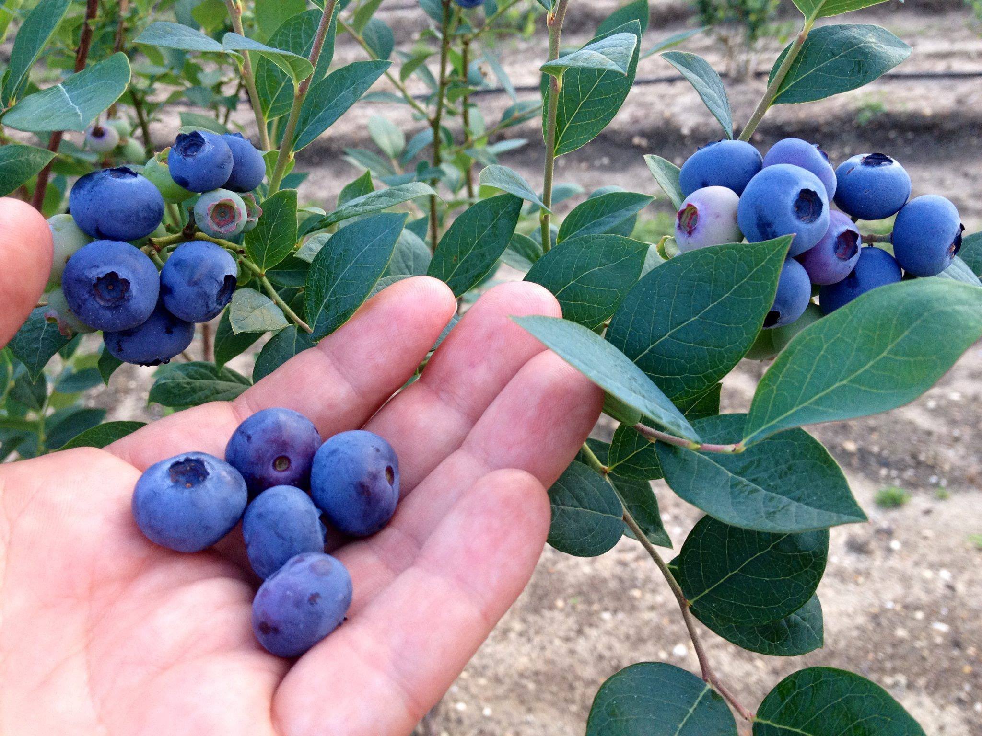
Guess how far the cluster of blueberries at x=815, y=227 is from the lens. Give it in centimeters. about 20.2 centimeters
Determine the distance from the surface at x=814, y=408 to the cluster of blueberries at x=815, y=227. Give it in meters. about 0.039 meters
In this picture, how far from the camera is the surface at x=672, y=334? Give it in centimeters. about 20.5 centimeters
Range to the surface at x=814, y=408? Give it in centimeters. about 18.1 centimeters
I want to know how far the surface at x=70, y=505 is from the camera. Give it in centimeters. about 24.8 centimeters
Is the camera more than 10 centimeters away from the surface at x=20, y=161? yes
